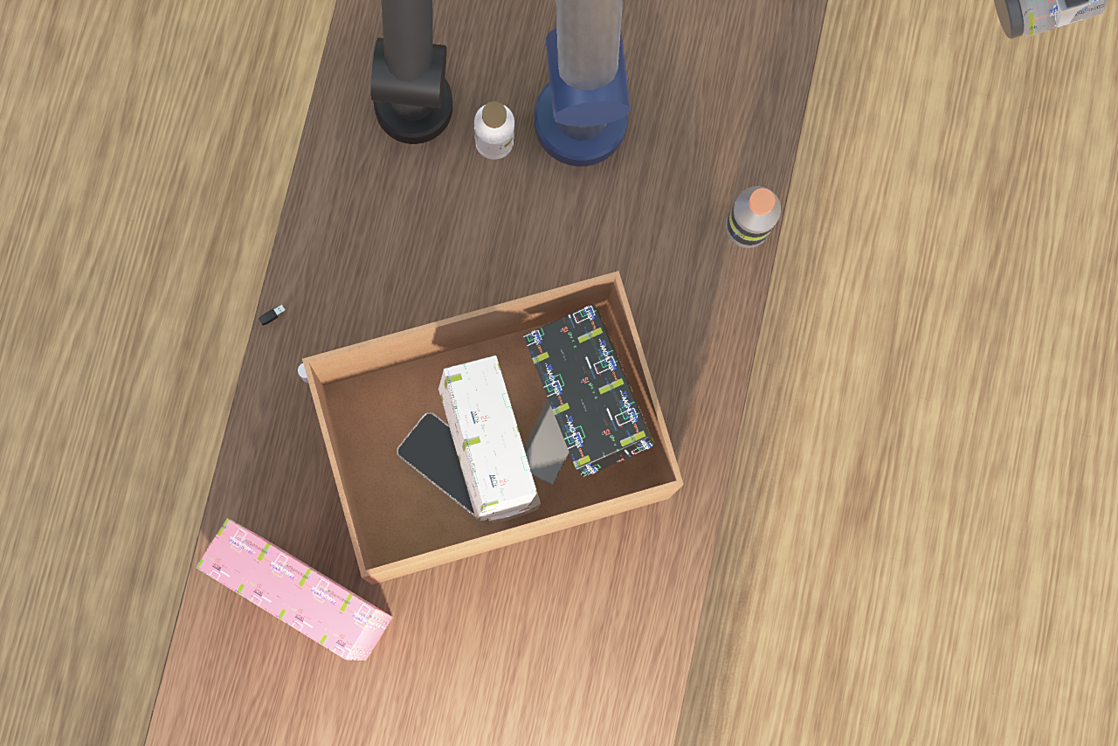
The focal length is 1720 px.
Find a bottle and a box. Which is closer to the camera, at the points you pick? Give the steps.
Bottle: at (753, 217), depth ≈ 208.9 cm
Box: at (293, 591), depth ≈ 180.5 cm
Compare the depths: 180.5 < 208.9
Answer: box
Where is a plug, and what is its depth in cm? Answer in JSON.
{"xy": [271, 315], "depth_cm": 214.2}
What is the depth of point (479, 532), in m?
2.113
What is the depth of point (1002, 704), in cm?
293.8
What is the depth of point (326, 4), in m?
3.102
